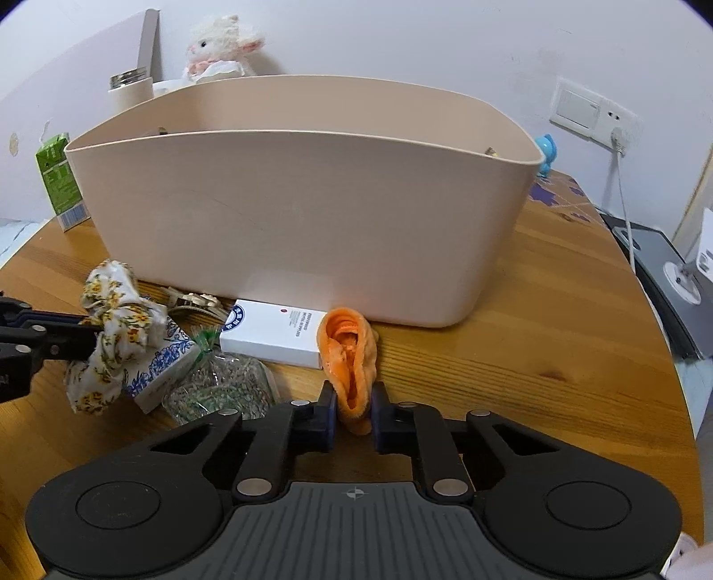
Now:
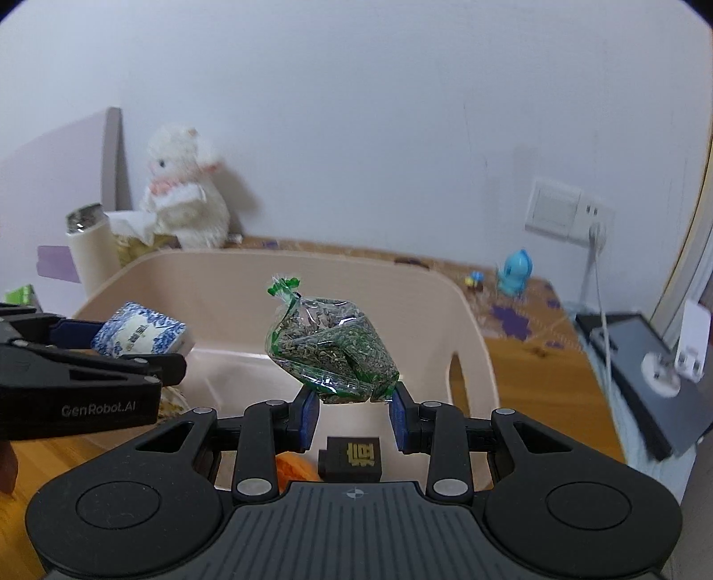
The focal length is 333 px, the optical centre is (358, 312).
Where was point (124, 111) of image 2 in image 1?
[162, 13]
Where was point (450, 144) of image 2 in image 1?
[479, 38]
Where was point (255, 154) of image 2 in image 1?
[292, 40]
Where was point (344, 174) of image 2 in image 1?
[378, 58]
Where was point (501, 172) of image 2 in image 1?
[526, 67]
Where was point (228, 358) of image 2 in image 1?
hidden
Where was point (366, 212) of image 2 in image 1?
hidden
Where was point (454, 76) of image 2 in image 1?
out of view
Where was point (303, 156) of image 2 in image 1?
[339, 42]
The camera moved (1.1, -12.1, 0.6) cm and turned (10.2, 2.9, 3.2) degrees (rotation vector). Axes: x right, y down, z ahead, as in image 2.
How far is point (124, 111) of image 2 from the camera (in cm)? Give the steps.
Same point in image 1: (162, 13)
Lens distortion: too large to triangulate
Estimated depth ≈ 45.3 cm
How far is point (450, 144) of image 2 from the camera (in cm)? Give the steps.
Same point in image 1: (479, 38)
Lens distortion: too large to triangulate
Estimated depth ≈ 44.7 cm
